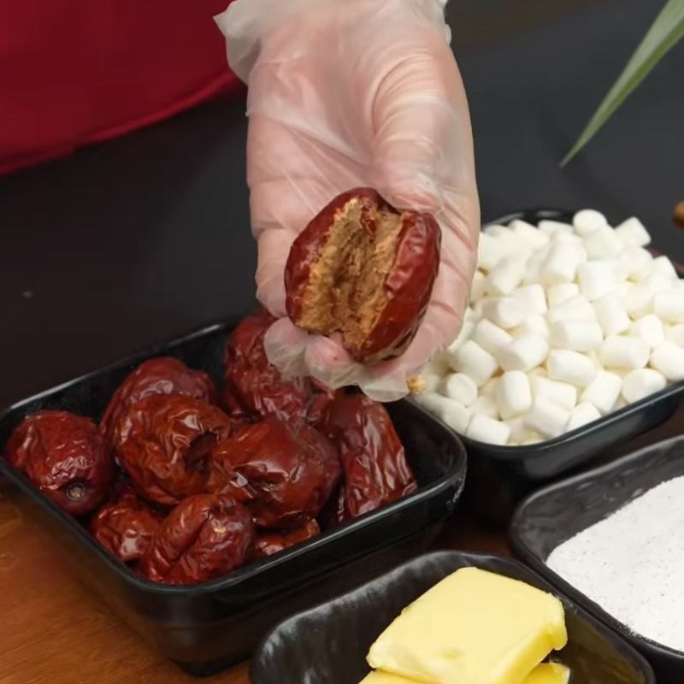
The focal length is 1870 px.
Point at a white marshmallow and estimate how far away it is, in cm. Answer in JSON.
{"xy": [576, 335], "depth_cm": 68.4}
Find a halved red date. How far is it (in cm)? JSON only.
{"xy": [363, 274], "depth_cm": 56.7}
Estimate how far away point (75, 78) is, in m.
0.704
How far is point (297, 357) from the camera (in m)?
0.605
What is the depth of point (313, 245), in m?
0.559
